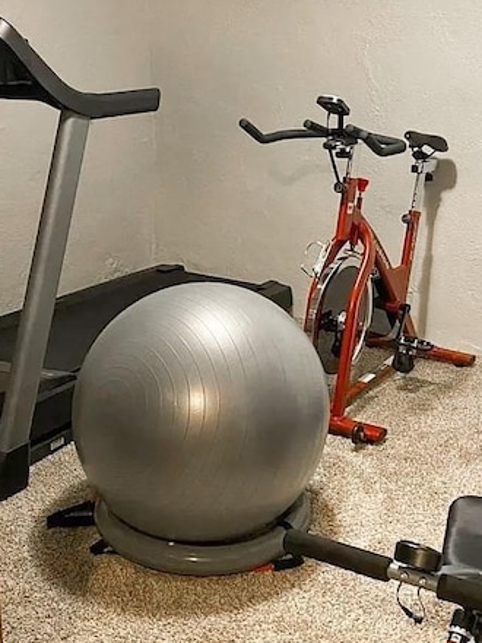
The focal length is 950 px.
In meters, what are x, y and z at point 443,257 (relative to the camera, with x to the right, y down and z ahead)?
(0.88, -0.27, 4.04)

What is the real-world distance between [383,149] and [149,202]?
158 centimetres

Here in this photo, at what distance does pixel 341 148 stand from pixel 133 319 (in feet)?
4.32

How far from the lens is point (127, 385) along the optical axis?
7.97 feet

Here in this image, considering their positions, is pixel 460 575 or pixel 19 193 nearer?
pixel 460 575

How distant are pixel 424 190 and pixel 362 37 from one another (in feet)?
2.33

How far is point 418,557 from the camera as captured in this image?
1857 millimetres

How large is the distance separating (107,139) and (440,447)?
84.9 inches

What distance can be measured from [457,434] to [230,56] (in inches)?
81.3

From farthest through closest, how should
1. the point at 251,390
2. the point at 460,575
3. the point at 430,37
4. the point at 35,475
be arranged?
1. the point at 430,37
2. the point at 35,475
3. the point at 251,390
4. the point at 460,575

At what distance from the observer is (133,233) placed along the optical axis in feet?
15.5

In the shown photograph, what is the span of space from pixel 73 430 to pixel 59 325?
54.6 inches

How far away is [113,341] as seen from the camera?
254 cm

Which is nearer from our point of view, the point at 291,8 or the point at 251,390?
the point at 251,390

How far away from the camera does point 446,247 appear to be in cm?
401

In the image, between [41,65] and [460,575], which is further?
[41,65]

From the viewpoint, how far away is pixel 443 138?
386 cm

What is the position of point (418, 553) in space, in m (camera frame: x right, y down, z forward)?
(0.35, 0.45, 1.86)

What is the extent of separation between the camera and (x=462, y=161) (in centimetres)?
387

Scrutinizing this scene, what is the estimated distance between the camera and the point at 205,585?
2532 mm

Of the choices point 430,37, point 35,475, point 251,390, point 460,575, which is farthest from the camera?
point 430,37

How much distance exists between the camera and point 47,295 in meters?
2.86

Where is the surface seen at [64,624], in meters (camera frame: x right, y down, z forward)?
(-0.42, 0.73, 2.40)
